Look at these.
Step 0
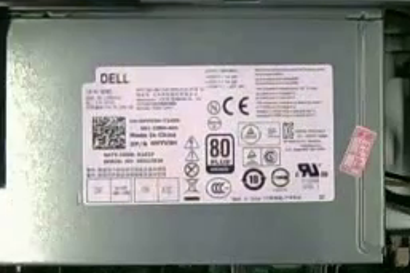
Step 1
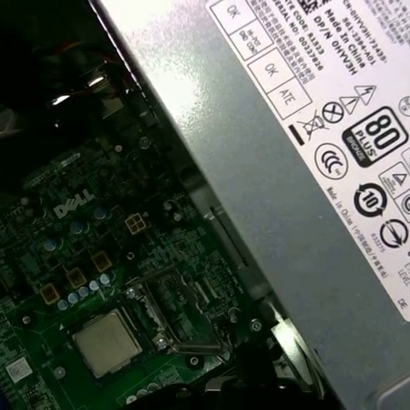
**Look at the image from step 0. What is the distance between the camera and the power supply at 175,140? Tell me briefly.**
Depth: 19.6 cm.

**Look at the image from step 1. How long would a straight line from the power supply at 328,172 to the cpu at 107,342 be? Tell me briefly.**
That's roughly 18.3 cm.

